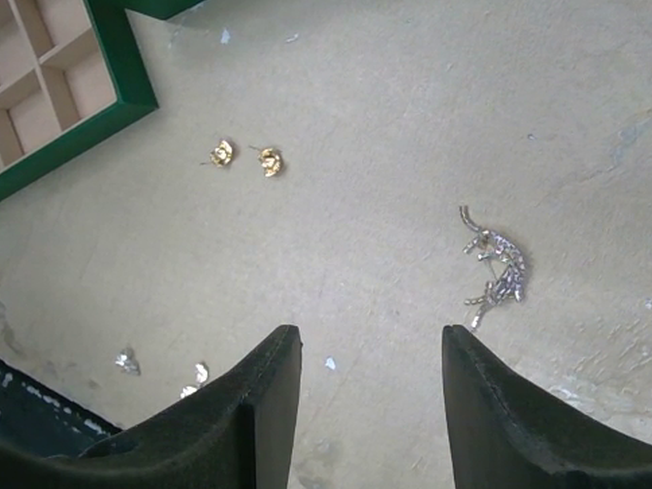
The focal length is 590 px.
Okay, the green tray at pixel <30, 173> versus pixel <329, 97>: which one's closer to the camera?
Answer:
pixel <329, 97>
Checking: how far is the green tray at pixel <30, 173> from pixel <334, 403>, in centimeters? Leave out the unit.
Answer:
21.8
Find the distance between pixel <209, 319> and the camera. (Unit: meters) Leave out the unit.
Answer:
0.315
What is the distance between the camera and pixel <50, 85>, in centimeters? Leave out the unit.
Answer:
32.6
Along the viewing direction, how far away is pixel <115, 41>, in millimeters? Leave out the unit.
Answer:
302
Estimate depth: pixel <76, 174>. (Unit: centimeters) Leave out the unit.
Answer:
34.5
